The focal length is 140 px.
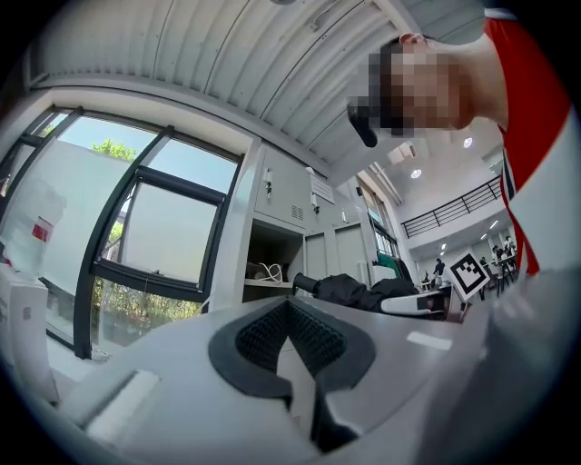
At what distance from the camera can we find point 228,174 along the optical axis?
1372mm

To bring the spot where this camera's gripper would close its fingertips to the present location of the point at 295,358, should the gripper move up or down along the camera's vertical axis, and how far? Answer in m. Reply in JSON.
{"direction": "down", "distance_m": 0.419}

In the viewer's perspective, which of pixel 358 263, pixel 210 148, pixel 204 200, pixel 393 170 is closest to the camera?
pixel 358 263

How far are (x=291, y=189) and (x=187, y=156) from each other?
4.364ft

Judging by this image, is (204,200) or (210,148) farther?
(210,148)

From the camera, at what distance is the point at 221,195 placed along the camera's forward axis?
1.172 m

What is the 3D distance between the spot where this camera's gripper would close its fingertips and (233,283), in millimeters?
331

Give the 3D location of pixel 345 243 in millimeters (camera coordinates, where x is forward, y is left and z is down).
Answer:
(497, -211, 48)

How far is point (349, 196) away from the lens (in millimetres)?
2345

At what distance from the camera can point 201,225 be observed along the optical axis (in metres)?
1.071

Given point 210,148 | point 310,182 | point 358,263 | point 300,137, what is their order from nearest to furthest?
point 358,263, point 310,182, point 210,148, point 300,137

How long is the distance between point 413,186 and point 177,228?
836.9 cm

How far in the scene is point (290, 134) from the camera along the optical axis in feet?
5.216

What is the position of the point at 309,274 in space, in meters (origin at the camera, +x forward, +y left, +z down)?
(0.540, -0.078, 0.178)

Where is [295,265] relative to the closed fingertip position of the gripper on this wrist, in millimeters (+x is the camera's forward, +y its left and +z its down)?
(521, -18, 109)

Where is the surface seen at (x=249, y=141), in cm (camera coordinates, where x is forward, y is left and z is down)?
(133.7, 45.4, -100.7)

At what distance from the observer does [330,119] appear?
4.527 feet

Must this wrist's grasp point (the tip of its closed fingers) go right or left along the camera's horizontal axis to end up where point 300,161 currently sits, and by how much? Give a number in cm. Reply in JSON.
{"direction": "right", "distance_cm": 14.4}

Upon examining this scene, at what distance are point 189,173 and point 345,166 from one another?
1951 millimetres

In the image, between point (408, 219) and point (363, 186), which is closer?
point (363, 186)

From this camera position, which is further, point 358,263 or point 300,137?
point 300,137

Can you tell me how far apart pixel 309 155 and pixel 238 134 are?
0.949 meters

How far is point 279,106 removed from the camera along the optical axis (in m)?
1.245

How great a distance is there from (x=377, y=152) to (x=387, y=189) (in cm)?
504.9

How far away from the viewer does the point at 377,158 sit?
157.4cm

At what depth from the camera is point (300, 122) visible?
142.8 cm

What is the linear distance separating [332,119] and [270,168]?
144.5 cm
